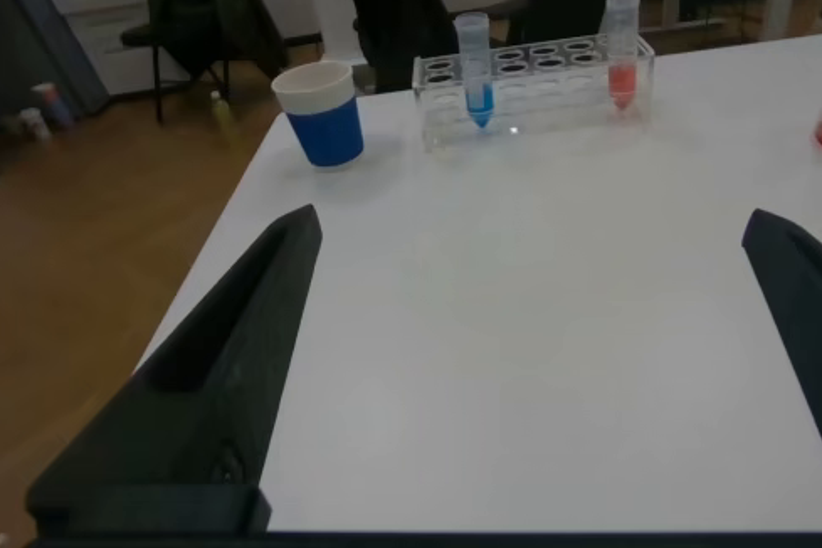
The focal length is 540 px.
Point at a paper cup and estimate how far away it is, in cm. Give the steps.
Pixel: (315, 86)
Edge pixels: (308, 65), (327, 167)
Apparent size = sqrt((327 - 308)^2 + (167 - 65)^2) = 104 px
Actual size ≈ 10.4 cm
Depth = focal length * actual size / apparent size = 540 * 10.4 / 104 = 54.0 cm
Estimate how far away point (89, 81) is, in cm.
275.8
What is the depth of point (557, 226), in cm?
44.7
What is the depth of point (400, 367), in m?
0.35
